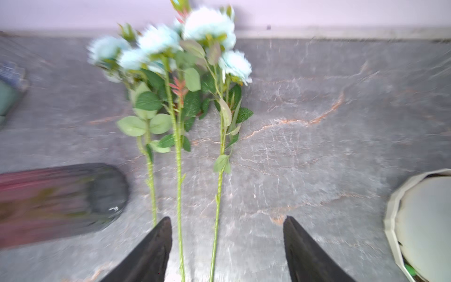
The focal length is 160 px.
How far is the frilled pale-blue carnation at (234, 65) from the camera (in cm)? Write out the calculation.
Real size ≈ 5.2 cm
Opposite edges: (218, 62), (251, 70)
Apparent size = sqrt((251 - 218)^2 + (70 - 62)^2) = 34 px
Depth = focal length * real size / apparent size = 160 * 5.2 / 34 = 24.5 cm
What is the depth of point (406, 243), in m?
0.21
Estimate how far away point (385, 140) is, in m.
0.24
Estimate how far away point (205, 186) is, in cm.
26.9
